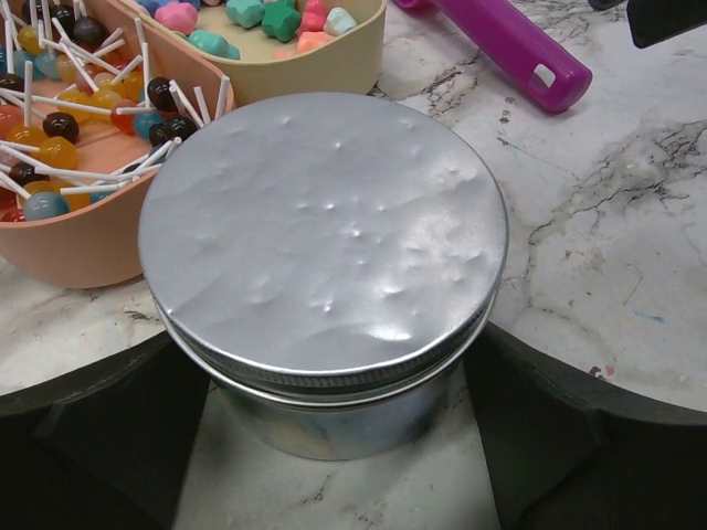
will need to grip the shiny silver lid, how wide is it Around 7.7 centimeters
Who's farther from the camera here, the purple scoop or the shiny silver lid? The purple scoop
